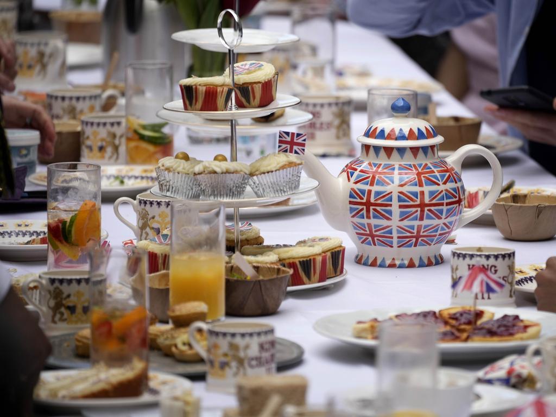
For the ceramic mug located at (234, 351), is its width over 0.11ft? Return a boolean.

true

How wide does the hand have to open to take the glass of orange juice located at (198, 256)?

0.2ft

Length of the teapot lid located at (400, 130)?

0.4ft

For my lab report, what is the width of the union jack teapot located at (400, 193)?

0.8ft

